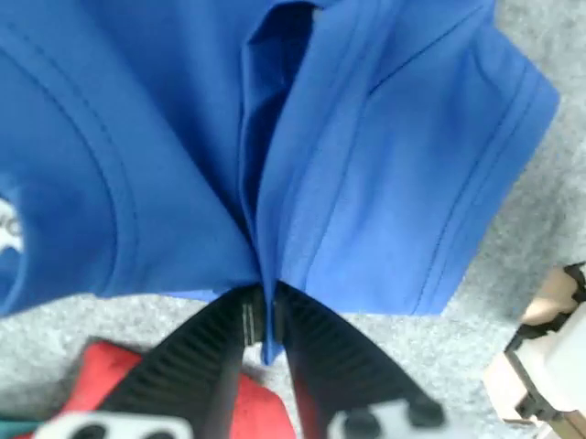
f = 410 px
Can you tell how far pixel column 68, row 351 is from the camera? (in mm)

160 mm or so.

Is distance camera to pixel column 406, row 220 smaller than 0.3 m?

yes

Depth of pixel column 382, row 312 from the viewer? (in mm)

Somewhere near 180 mm.

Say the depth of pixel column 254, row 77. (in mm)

Estimated at 120 mm.

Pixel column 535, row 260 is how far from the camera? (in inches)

Looks like 7.7 in.

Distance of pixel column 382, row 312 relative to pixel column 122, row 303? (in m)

My estimate is 0.106 m.

